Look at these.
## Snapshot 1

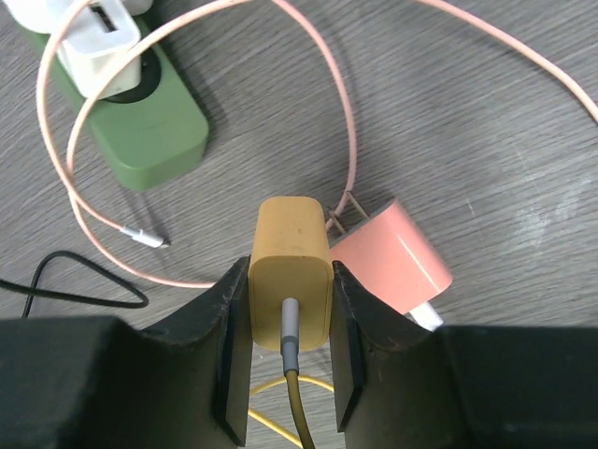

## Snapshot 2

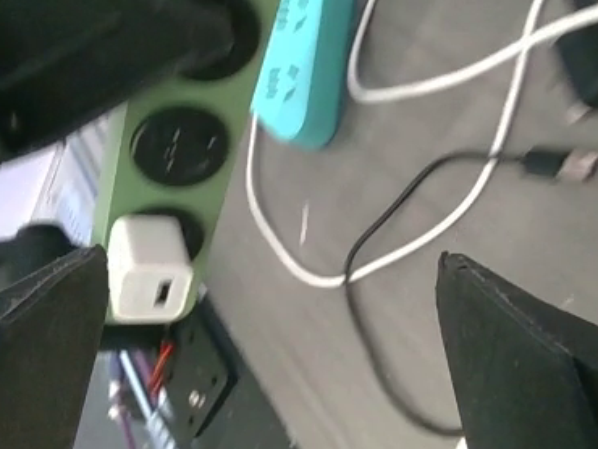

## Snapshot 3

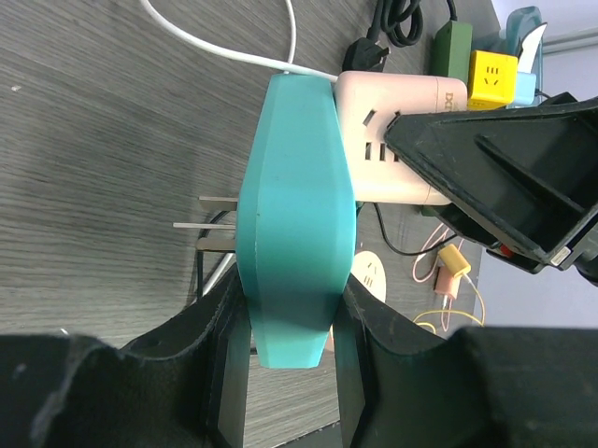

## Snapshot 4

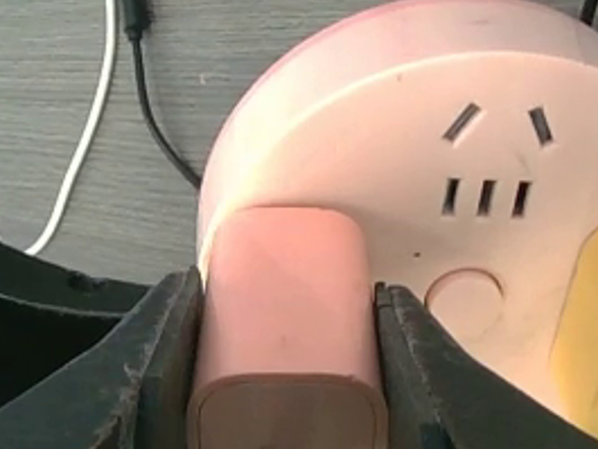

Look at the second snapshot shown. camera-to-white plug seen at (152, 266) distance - 8.8 inches
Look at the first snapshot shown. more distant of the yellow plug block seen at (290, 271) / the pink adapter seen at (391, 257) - the pink adapter
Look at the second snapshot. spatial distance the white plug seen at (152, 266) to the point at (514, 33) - 7.8 inches
